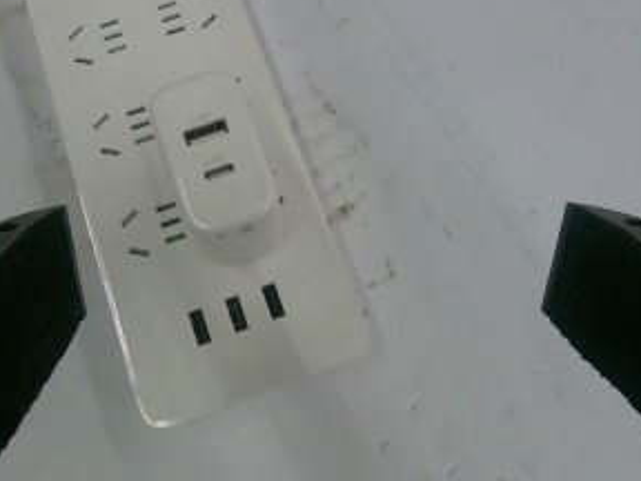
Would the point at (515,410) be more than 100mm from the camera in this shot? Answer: yes
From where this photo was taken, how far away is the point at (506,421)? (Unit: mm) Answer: 202mm
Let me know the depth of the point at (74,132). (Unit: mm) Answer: 182mm
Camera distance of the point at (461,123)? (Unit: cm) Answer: 22.9cm
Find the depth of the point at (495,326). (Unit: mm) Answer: 210mm
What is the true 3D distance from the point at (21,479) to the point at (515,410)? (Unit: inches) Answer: 7.9in
